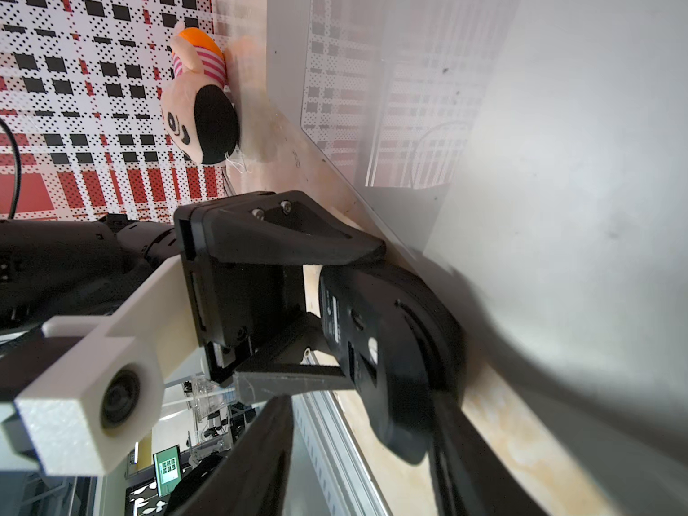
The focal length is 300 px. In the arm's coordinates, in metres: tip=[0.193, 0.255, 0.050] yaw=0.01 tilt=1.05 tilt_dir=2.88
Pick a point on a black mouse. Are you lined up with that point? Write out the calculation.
Black mouse: at (387, 345)
Going straight down, the gripper lands at: (394, 402)
Gap right in the image ≈ -0.007 m
Gap up in the image ≈ 0.016 m
Image right, in the arm's axes = (cos(yaw), sin(yaw)) = (cos(0.01), sin(0.01)) = (1.000, 0.010)
Image up, in the arm's axes = (-sin(yaw), cos(yaw)) = (-0.010, 1.000)
Move = gap right × image right + gap up × image up = -0.007 × (1.000, 0.010) + 0.016 × (-0.010, 1.000) = (-0.007, 0.016) m
New position = tip + move = (0.193, 0.255) + (-0.007, 0.016) = (0.186, 0.271) m
Length of the move = √((-0.007)² + 0.016²) = 0.017 m
Lined up (within 0.02 m)? 0.017 < 0.02, so yes
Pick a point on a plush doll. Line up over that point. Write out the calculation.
Plush doll: at (202, 117)
Going straight down, the gripper lands at: (394, 402)
Gap right in the image ≈ -0.401 m
Gap up in the image ≈ 0.135 m
Image right, in the arm's axes = (cos(yaw), sin(yaw)) = (cos(0.01), sin(0.01)) = (1.000, 0.010)
Image up, in the arm's axes = (-sin(yaw), cos(yaw)) = (-0.010, 1.000)
Move = gap right × image right + gap up × image up = -0.401 × (1.000, 0.010) + 0.135 × (-0.010, 1.000) = (-0.402, 0.131) m
New position = tip + move = (0.193, 0.255) + (-0.402, 0.131) = (-0.209, 0.386) m
Length of the move = √((-0.402)² + 0.131²) = 0.423 m
Lined up to begin with (within 0.02 m)? 0.423 ≥ 0.02, so no
